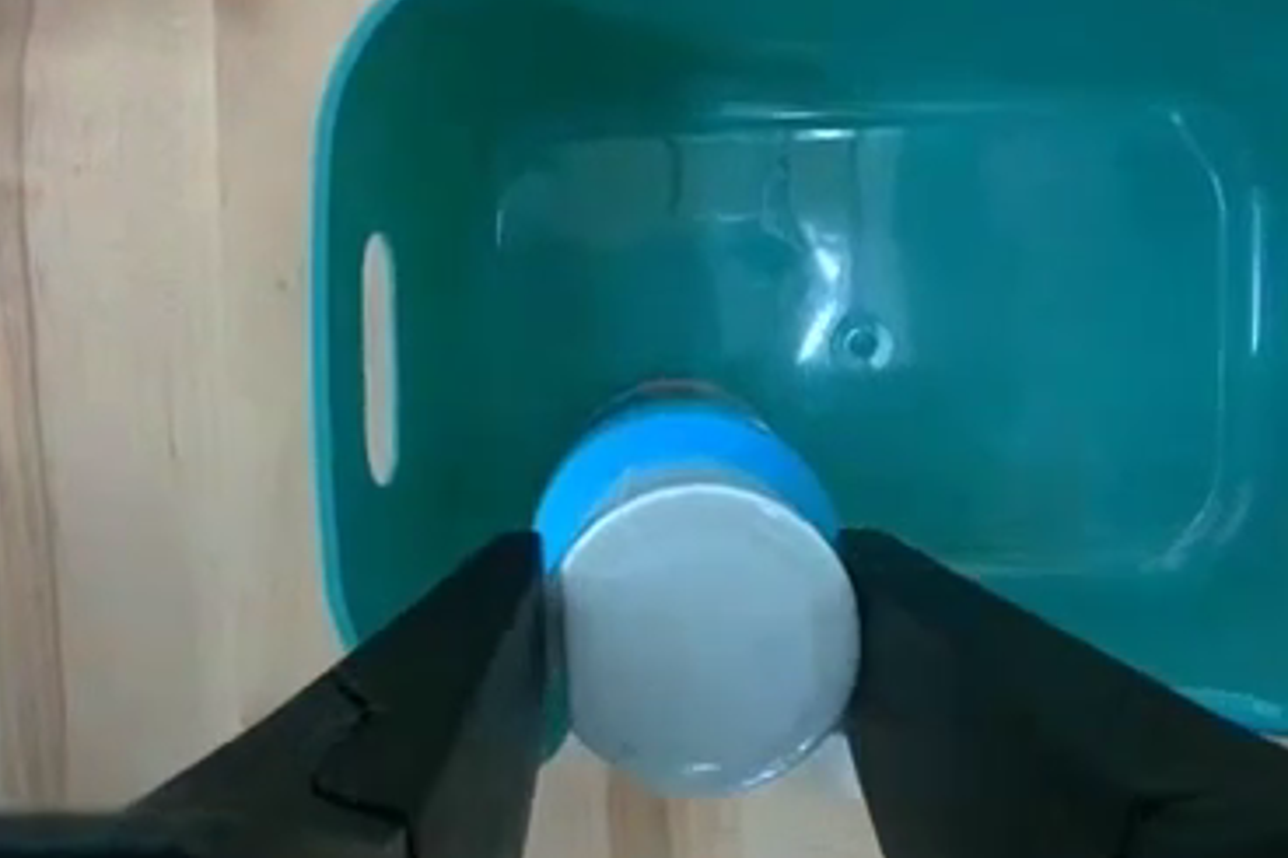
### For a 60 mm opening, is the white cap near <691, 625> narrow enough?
yep

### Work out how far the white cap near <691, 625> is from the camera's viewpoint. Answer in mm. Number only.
94

